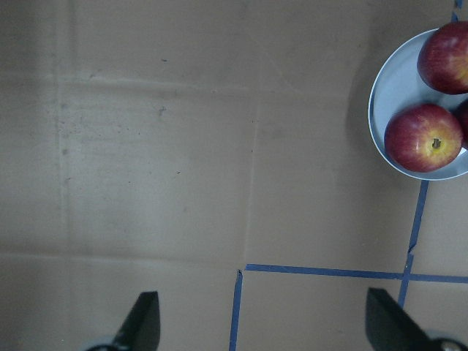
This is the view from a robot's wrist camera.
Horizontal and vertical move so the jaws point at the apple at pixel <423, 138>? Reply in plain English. Getting the TCP in line with the apple at pixel <423, 138> takes 7.5 inches right and 3.1 inches up.
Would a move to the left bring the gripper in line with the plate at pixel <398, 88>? No.
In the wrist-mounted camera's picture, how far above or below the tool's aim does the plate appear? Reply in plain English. Aligning the fingers with the plate, as seen in the wrist camera, takes a vertical move of 5.6 inches up.
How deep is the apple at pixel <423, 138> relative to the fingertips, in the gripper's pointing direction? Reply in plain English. Along where the gripper points, the separation between its tips and the apple at pixel <423, 138> is 8.5 inches.
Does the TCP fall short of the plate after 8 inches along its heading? Yes.
